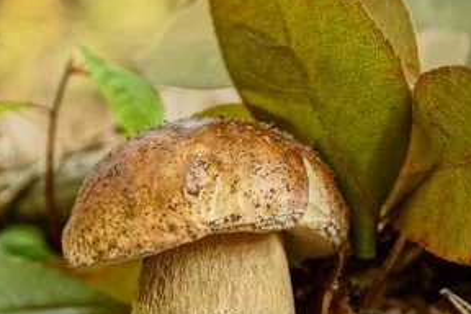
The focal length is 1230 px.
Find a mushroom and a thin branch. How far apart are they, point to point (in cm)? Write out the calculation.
Mushroom: pixel (206, 262), depth ≈ 29.9 cm
Thin branch: pixel (51, 154), depth ≈ 37.7 cm
Offset across the image ≈ 5.8 cm
Depth offset = 37.7 - 29.9 = 7.8 cm
Total distance = √(offset across the image² + depth offset²) = √(5.8² + 7.8²) = 9.7 cm
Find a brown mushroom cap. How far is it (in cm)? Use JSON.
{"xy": [203, 193], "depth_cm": 27.6}
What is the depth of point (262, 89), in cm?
30.6
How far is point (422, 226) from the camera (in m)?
0.292
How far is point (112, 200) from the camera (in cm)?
28.2
